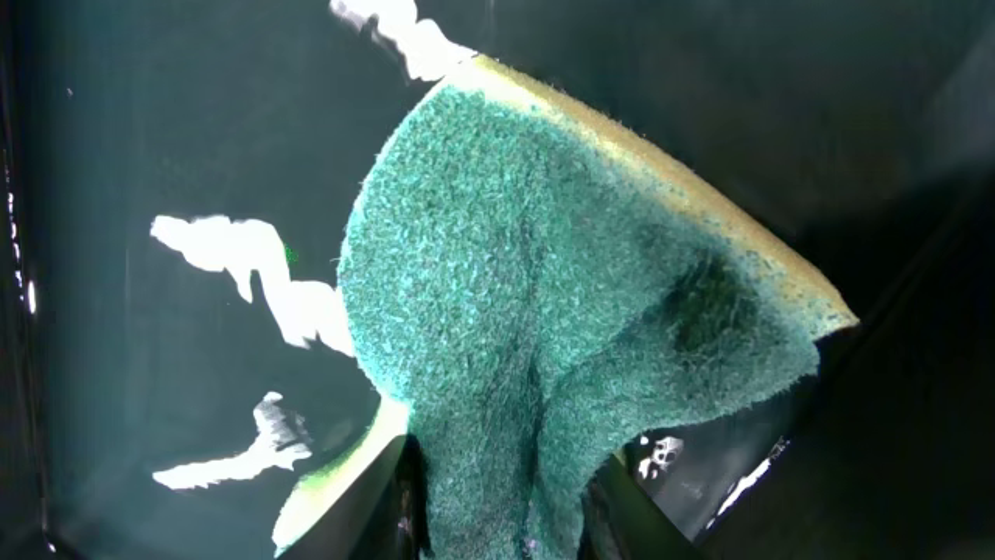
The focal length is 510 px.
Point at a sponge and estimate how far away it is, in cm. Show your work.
Location: (582, 310)
Endpoints: (405, 120), (641, 430)
Size in the image = sqrt((641 - 405)^2 + (430 - 120)^2) = 390 px
Real size ≈ 5.3 cm
Depth = focal length * real size / size in the image = 510 * 5.3 / 390 = 6.9 cm
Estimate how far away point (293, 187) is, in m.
0.103
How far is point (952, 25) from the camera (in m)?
0.078
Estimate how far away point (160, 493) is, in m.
0.148
